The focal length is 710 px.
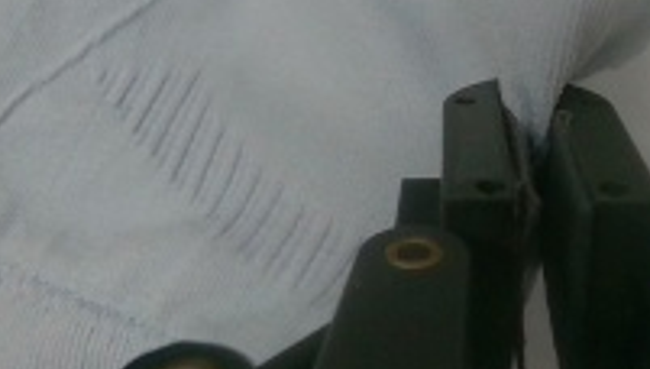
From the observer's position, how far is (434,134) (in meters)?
0.121

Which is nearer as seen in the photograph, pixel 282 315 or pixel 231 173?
pixel 282 315

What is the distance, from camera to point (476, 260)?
7.9 centimetres

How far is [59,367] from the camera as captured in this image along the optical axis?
15.8cm

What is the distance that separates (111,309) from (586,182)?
10.7 centimetres

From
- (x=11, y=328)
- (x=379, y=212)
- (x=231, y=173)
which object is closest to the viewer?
(x=379, y=212)

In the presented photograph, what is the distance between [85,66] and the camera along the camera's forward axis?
17.9cm

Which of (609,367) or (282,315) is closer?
(609,367)

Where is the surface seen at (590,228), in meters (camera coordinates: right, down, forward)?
(0.030, 0.005, 0.076)

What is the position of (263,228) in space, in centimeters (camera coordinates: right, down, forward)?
(-1.1, 0.8, 14.0)

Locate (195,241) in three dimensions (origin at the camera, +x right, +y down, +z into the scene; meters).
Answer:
(-0.025, 0.011, 0.150)

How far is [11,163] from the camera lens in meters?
0.183

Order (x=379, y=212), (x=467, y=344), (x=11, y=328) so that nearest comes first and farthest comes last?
(x=467, y=344) → (x=379, y=212) → (x=11, y=328)

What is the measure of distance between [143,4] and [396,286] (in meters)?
0.129

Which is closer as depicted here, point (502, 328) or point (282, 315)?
point (502, 328)

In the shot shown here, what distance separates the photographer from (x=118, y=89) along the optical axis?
0.175 m

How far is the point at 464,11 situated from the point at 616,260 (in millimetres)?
61

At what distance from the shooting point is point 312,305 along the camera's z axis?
123 mm

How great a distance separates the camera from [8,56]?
0.186 meters

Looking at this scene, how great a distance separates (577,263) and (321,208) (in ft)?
0.203

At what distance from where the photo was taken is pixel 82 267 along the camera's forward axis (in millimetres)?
165

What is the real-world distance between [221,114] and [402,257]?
0.089 metres

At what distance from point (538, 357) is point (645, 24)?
2.52 inches
